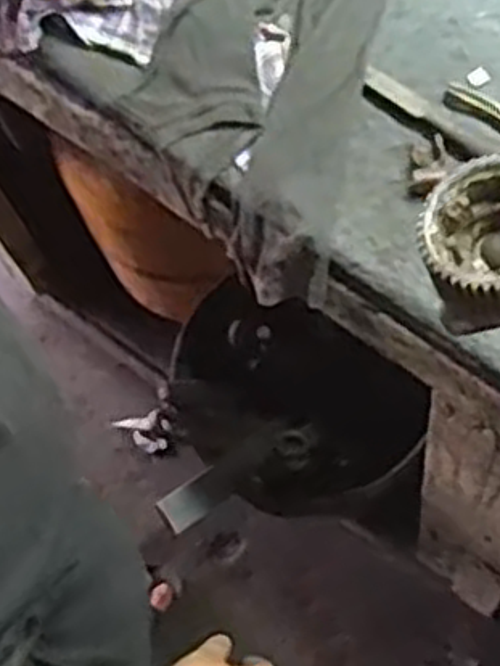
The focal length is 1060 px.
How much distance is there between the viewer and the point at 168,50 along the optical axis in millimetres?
856

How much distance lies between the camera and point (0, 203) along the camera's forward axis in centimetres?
144.2

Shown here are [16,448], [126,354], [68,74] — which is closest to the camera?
[16,448]

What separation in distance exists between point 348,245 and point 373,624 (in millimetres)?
818

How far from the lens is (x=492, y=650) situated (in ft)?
4.595

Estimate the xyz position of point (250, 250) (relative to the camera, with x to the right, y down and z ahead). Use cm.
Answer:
(0.2, -6.2, 83.9)

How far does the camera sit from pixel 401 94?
2.681 ft

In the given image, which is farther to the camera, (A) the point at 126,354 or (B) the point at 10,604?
(A) the point at 126,354

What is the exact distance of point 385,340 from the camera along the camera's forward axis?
2.720ft

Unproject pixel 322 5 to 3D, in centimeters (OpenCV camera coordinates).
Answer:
(5.9, -25.3, 85.9)

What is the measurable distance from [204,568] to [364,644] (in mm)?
254

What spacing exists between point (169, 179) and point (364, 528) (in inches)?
28.82

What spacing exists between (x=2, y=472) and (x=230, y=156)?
1.096 feet

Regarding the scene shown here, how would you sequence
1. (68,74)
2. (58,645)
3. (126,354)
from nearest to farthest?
(58,645), (68,74), (126,354)

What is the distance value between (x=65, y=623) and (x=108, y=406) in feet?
3.314

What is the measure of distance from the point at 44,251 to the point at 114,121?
0.654 metres

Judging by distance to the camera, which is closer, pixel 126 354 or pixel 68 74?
pixel 68 74

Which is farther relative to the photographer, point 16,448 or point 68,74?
point 68,74

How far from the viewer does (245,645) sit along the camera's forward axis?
57.32 inches

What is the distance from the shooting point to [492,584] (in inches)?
47.20

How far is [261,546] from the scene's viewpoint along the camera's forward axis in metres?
1.468

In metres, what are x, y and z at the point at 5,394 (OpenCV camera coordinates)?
(-0.131, 0.036, 0.601)

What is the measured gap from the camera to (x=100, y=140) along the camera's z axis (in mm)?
921
